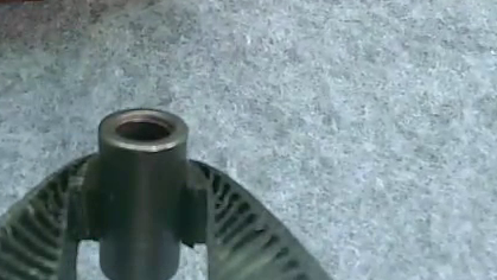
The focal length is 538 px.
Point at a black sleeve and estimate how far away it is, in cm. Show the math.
Location: (139, 200)
Edges: (85, 195), (186, 200)
Apparent span = √((186 − 85)² + (200 − 195)²) = 101 px
True span ≈ 2.1 cm
Depth = focal length × true span / apparent span = 538 × 2.1 / 101 = 11.2 cm
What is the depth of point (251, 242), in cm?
9.7
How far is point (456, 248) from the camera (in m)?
0.161
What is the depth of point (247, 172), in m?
0.167
